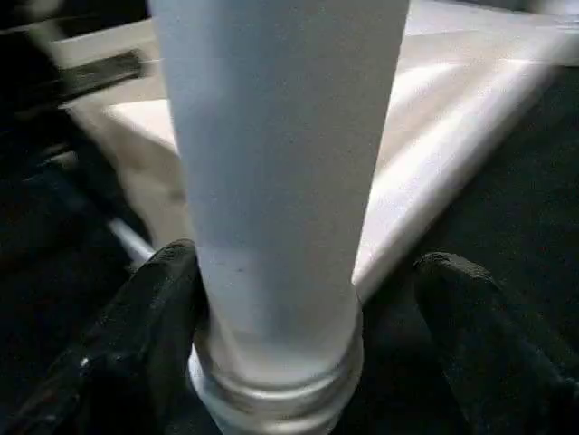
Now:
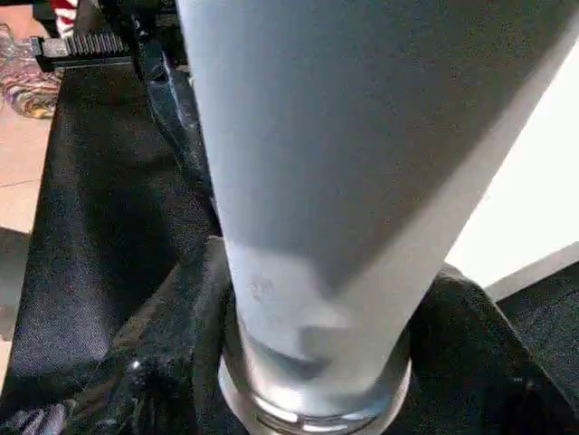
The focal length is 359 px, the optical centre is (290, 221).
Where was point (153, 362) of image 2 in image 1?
on the gripper
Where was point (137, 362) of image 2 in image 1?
on the gripper
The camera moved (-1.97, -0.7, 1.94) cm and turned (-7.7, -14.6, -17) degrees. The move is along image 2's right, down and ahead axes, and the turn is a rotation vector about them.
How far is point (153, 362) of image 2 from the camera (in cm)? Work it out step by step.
Same point in image 1: it moves with the camera, so can't triangulate
Estimated depth ≈ 6.0 cm
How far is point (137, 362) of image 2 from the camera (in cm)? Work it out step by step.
Same point in image 1: it moves with the camera, so can't triangulate
Estimated depth ≈ 6.0 cm
